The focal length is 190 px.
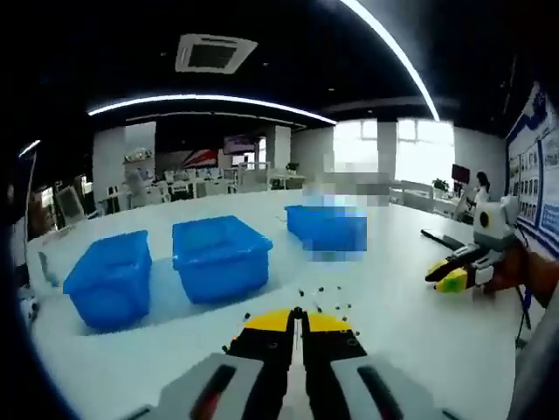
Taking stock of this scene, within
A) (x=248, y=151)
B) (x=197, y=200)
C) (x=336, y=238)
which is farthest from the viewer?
(x=248, y=151)

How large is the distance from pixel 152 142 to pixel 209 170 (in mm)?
2090

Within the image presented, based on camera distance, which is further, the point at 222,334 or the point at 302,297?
the point at 302,297

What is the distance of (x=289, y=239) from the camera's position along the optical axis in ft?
1.27

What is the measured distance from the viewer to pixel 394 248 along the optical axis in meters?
0.35

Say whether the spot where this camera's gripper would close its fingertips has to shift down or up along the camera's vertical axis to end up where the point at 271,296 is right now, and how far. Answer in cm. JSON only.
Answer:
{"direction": "down", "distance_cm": 3.2}

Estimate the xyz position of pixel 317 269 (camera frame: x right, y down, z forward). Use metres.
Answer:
(0.038, 0.065, 0.273)

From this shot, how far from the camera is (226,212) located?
0.60 meters

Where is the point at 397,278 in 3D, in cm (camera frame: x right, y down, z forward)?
(16.2, 7.9, 24.3)

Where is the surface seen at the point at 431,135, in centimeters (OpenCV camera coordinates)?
(332.5, -221.5, 306.3)

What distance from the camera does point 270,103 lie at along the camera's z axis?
359.7 centimetres

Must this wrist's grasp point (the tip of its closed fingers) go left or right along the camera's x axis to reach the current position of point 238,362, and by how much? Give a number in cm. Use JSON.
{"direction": "left", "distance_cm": 1.7}

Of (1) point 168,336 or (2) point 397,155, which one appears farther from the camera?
(2) point 397,155

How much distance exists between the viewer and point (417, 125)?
328.2cm

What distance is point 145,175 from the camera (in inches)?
104.34

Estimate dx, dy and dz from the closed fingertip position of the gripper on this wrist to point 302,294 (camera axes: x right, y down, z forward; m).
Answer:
(0.015, 0.031, 0.089)

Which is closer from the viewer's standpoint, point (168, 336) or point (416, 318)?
point (168, 336)

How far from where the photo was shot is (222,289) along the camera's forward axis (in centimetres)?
19.3

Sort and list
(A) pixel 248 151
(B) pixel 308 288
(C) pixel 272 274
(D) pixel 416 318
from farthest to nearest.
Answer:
(A) pixel 248 151 > (C) pixel 272 274 > (B) pixel 308 288 > (D) pixel 416 318

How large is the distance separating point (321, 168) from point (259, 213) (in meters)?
5.50

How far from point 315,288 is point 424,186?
2.20m

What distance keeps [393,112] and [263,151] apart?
15.380 feet

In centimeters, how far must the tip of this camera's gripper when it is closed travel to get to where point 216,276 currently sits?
10.2

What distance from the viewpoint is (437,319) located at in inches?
5.81

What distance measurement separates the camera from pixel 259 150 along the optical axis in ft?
20.90

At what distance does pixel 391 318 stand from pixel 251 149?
339.2 centimetres

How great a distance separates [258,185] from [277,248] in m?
2.28
